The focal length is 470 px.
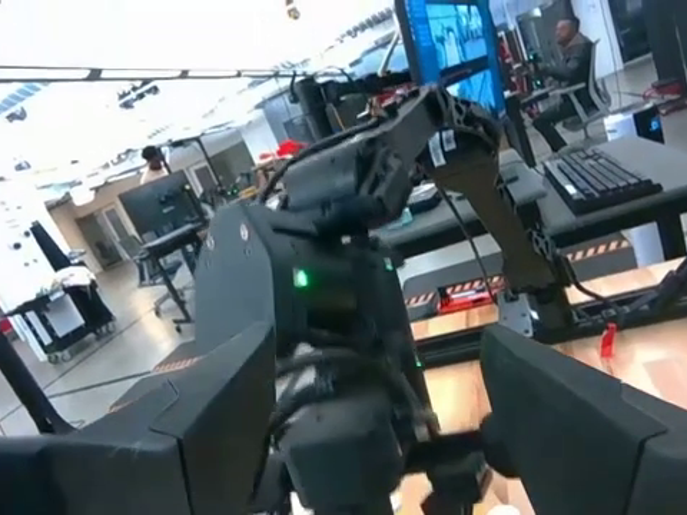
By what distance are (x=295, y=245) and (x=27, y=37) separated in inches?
162.64

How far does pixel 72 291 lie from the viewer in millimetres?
4874

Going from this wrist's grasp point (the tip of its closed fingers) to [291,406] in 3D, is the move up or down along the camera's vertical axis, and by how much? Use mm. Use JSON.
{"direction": "down", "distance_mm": 53}

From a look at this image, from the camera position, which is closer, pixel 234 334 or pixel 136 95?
pixel 234 334

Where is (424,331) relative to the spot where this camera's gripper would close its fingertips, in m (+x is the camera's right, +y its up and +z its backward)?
(0.142, -0.118, -0.758)

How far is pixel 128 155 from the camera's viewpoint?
499.0 cm

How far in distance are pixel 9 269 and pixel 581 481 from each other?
562.8cm

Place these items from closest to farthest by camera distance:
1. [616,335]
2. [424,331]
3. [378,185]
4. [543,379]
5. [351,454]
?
1. [543,379]
2. [351,454]
3. [378,185]
4. [616,335]
5. [424,331]

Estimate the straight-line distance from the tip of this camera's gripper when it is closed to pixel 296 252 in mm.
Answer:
121

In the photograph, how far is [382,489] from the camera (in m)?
0.201

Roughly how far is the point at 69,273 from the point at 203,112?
7.405 feet

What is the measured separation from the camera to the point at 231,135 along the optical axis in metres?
5.017

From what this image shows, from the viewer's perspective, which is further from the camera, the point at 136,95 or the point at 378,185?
the point at 136,95

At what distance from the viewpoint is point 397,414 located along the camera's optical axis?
0.732 ft

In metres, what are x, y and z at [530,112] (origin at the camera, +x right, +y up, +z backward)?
(1.461, 1.137, -3.639)

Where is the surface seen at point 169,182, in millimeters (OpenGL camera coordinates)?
(-1552, 670, -4115)

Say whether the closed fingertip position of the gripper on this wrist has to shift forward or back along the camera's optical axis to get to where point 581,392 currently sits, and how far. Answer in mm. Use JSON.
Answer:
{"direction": "back", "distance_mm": 39}

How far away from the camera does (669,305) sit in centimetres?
62.7

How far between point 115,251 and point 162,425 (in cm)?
565.7

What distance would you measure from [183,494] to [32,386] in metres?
3.711

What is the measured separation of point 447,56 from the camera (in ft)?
3.302

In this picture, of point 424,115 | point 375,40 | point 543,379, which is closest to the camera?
point 543,379

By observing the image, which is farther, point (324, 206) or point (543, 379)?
point (324, 206)

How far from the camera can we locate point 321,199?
275 millimetres

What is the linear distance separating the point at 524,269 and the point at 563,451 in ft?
1.980

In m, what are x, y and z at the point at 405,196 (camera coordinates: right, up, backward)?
(0.036, 0.035, -0.272)

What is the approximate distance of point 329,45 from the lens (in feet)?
15.691
